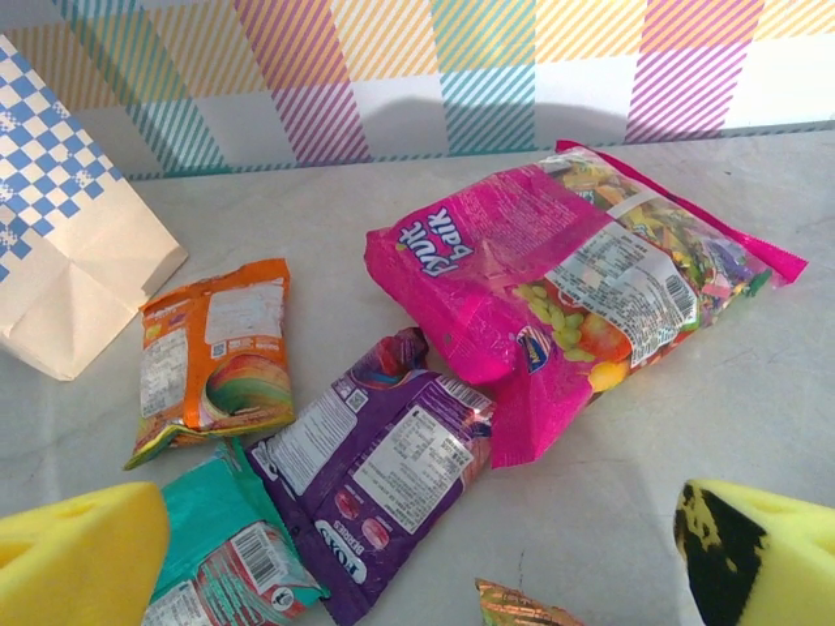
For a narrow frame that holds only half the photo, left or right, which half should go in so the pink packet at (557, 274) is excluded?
left
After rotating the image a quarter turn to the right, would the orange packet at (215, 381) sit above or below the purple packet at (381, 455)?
above
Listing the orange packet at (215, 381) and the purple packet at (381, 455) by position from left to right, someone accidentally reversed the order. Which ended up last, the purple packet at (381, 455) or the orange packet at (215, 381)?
the orange packet
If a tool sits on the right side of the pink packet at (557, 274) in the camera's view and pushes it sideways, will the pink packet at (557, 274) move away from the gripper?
no
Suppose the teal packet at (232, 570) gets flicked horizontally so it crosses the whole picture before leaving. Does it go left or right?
right
